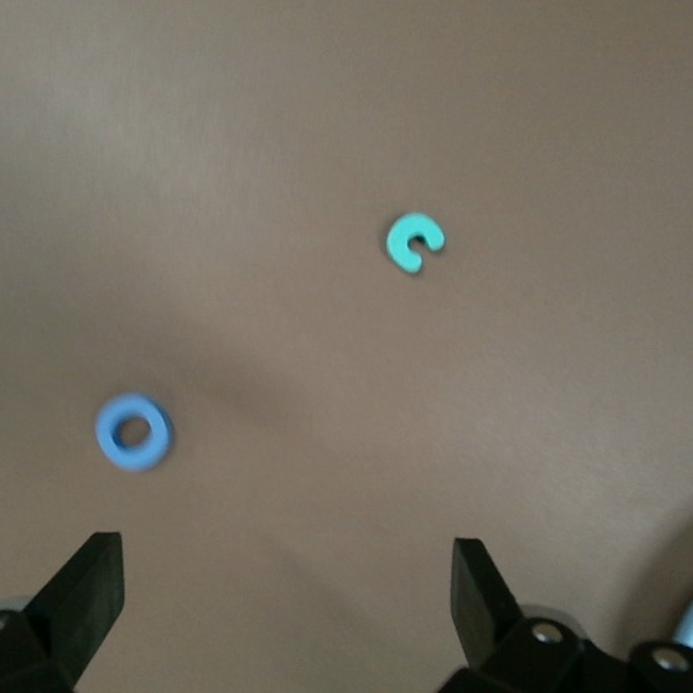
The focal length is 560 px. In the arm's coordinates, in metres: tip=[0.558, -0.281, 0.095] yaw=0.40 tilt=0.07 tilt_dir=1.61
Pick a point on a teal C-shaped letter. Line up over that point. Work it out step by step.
Teal C-shaped letter: at (413, 243)
Going straight down, the gripper lands at: (297, 479)
Error right in the picture ≈ 0.056 m
Error up in the picture ≈ 0.110 m
Picture right, in the arm's axes = (cos(yaw), sin(yaw)) = (cos(0.40), sin(0.40)) = (0.921, 0.389)
Picture up, in the arm's axes = (-sin(yaw), cos(yaw)) = (-0.389, 0.921)
Move = error right · picture right + error up · picture up = 0.056 · (0.921, 0.389) + 0.110 · (-0.389, 0.921) = (0.009, 0.123) m
Target = tip + move = (0.558, -0.281) + (0.009, 0.123) = (0.567, -0.158) m
Length of the move = √(0.009² + 0.123²) = 0.123 m
Lined up before the move (within 0.02 m)? 0.123 ≥ 0.02, so no
